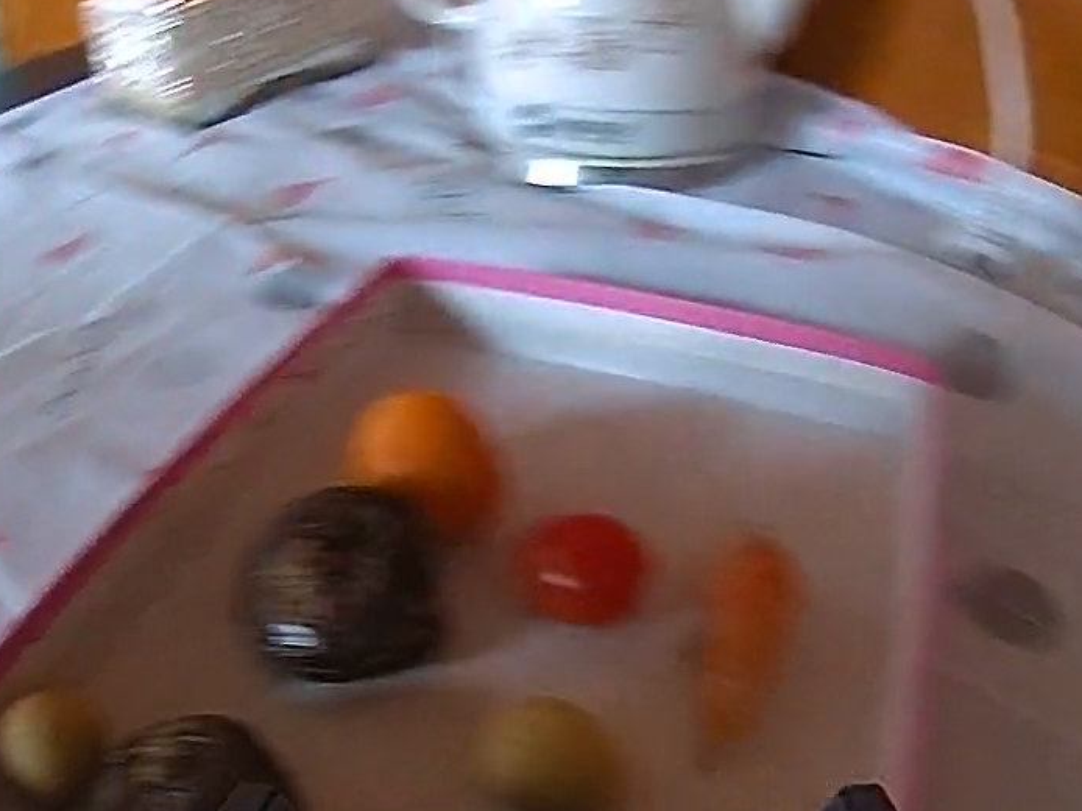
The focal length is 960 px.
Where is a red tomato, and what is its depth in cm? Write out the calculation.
Position in the image: (580, 566)
Endpoints: (519, 569), (644, 569)
Size in pixels = 644 - 519 = 125 px
Real size ≈ 2.9 cm
Distance = focal length · real size / size in pixels = 960 · 2.9 / 125 = 22.3 cm
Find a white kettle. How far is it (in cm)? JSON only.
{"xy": [624, 17], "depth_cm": 38.6}
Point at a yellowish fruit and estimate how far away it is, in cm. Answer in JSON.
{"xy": [52, 735], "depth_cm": 17.4}
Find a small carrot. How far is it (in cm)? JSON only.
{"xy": [753, 587], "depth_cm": 21.8}
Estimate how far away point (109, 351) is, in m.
0.328
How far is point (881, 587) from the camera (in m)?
0.242
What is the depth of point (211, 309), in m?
0.349
